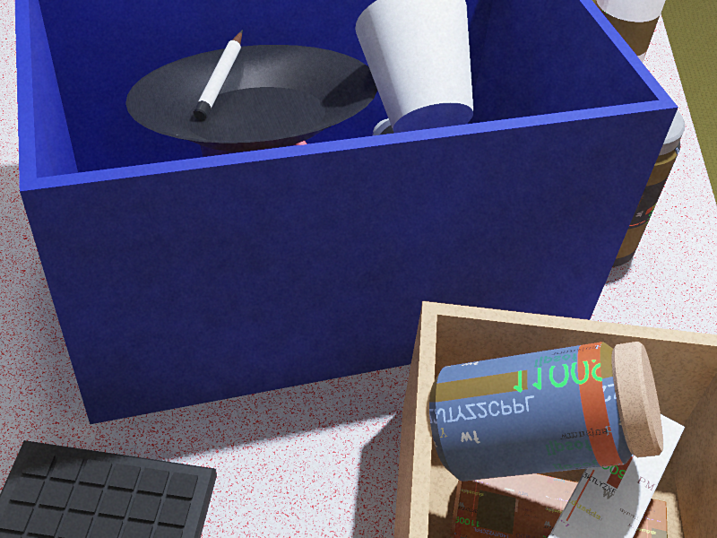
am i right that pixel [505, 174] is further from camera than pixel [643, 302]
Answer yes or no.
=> No.
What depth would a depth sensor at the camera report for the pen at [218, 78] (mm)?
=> 628 millimetres.
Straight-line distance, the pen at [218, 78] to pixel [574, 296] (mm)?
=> 305 millimetres.
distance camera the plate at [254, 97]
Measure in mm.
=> 643 millimetres.
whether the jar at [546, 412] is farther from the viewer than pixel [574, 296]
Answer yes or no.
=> No.
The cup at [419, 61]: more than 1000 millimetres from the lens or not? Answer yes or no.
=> No.
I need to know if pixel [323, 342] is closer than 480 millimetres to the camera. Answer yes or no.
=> No.
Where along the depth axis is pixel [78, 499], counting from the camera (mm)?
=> 551 millimetres.
